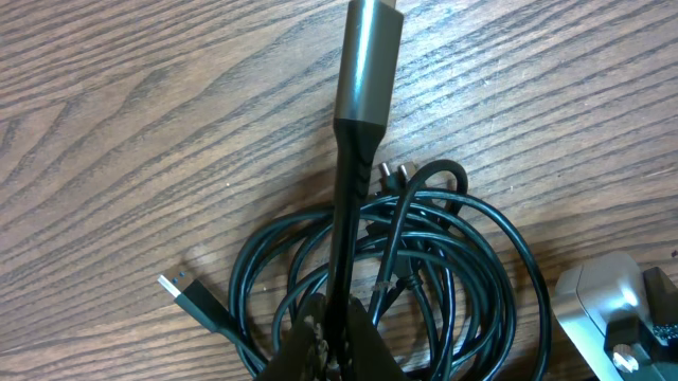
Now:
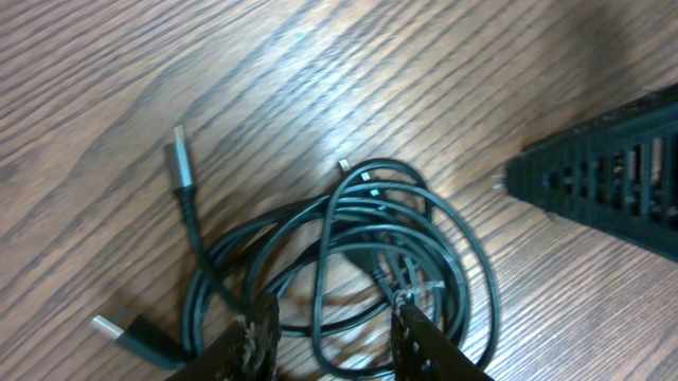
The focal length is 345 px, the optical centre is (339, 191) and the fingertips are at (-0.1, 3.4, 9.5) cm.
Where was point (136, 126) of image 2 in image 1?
[270, 62]
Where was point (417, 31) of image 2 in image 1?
[580, 35]
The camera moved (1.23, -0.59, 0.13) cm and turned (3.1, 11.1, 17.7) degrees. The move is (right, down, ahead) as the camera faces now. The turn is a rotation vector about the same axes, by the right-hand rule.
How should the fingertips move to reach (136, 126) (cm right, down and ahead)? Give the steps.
Same point in image 1: (270, 62)
Lens distortion: small
Corrected for the turn = (270, 62) rotated by (-3.1, -11.1, -17.7) degrees = (164, 113)
Shift in x = 164 − 136 = 28 px
Pixels from centre = 164 − 339 = -175 px
Depth = (focal length × move right − pixels from centre × move ahead) / shift = (345 × 1.23 − (-175) × 0.13) / 28 = (424.35 − (-22.75)) / 28 = 447.1 / 28 = 16.0 cm
Right of the camera = (x − centre x) × depth / focal length = (136 − 339) × 16.0 / 345 = -9.4 cm
Down from the camera = (y − centre y) × depth / focal length = (126 − 191) × 16.0 / 345 = -3.0 cm
From the fingertips = (right, down, depth) − fingertips = (-9.4, -3.0, 16.0) − (-0.1, 3.4, 9.5) = (-9.3, -6.4, 6.5) cm
If I closed now, would that point be between the fingertips? no
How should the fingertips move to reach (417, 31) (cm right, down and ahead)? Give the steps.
Same point in image 1: (580, 35)
Lens distortion: small
Corrected for the turn = (580, 35) rotated by (-3.1, -11.1, -17.7) degrees = (441, 21)
Shift in x = 441 − 417 = 24 px
Pixels from centre = 441 − 339 = 102 px
Depth = (focal length × move right − pixels from centre × move ahead) / shift = (345 × 1.23 − 102 × 0.13) / 24 = (424.35 − 13.26) / 24 = 411.09 / 24 = 17.1 cm
Right of the camera = (x − centre x) × depth / focal length = (417 − 339) × 17.1 / 345 = 3.9 cm
Down from the camera = (y − centre y) × depth / focal length = (31 − 191) × 17.1 / 345 = -7.9 cm
From the fingertips = (right, down, depth) − fingertips = (3.9, -7.9, 17.1) − (-0.1, 3.4, 9.5) = (4.0, -11.3, 7.6) cm
If I closed now, would that point be between the fingertips? no
